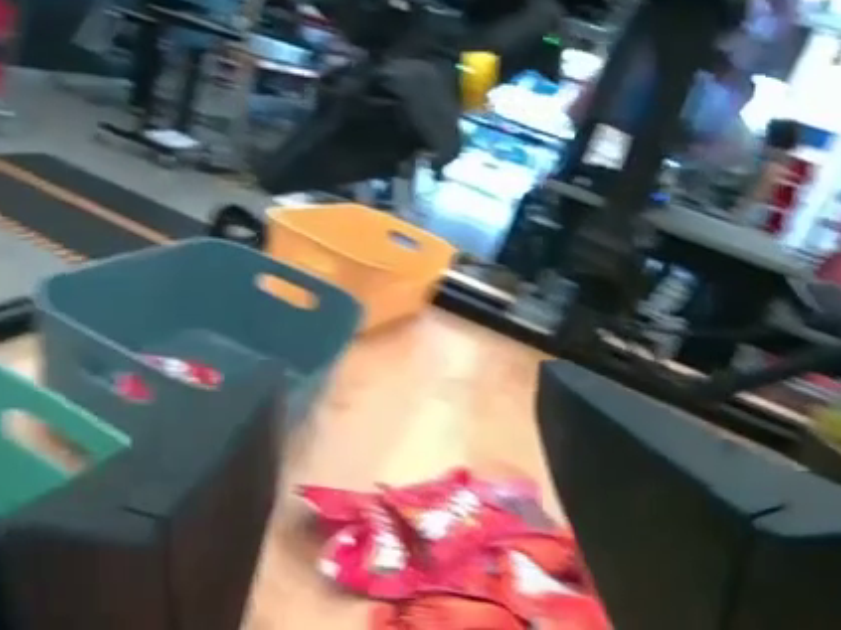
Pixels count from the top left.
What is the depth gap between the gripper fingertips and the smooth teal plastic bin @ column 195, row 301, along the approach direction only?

Only counting the approach direction, the smooth teal plastic bin @ column 195, row 301 is forward of the fingertip plane by 36.7 centimeters.

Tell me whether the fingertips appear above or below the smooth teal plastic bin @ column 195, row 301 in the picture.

The fingertips appear below the smooth teal plastic bin @ column 195, row 301 in the picture.

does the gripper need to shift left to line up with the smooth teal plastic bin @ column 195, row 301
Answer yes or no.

yes

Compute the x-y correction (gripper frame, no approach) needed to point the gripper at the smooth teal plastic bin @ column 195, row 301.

The alignment correction needed for the smooth teal plastic bin @ column 195, row 301 in the end effector's frame is 13.7 centimeters left and 13.0 centimeters down.

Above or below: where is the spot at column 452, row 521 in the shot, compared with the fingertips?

The spot at column 452, row 521 appears below the fingertips in the shot.

